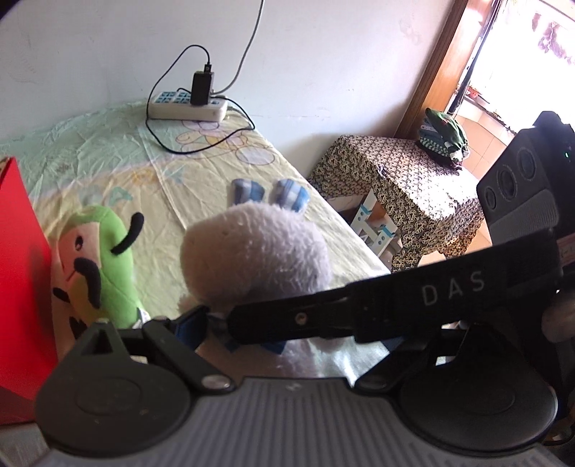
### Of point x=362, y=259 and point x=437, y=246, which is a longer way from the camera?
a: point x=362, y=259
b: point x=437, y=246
b

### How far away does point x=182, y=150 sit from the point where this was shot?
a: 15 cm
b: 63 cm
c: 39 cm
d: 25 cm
c

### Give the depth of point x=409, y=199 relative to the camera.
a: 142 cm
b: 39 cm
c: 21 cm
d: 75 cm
d

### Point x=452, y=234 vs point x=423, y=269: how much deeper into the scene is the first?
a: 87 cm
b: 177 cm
a

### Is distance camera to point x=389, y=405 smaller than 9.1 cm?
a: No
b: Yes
b

